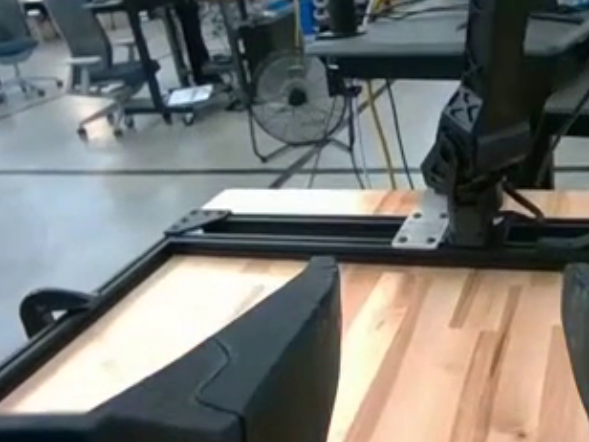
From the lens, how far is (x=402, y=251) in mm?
641

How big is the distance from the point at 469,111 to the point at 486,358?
0.21m

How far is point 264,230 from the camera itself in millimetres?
792

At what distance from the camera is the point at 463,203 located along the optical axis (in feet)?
1.91

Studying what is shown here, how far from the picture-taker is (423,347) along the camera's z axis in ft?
1.75

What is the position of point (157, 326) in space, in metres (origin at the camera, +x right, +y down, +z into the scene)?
(-0.131, 0.103, 0.649)

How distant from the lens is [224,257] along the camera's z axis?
0.75 m

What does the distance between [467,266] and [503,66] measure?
0.22 m

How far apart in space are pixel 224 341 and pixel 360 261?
600 mm

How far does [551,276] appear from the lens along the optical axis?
58.5 cm

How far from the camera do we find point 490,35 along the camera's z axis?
466 millimetres

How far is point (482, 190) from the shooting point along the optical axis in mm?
566

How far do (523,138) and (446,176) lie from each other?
0.263 ft

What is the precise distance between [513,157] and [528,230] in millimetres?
116

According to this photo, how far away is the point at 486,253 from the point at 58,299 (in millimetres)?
449

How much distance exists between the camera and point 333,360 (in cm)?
10.0

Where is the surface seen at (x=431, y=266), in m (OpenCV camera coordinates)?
(0.143, 0.048, 0.633)

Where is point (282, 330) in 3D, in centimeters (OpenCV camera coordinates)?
(-0.1, 1.4, 8.0)
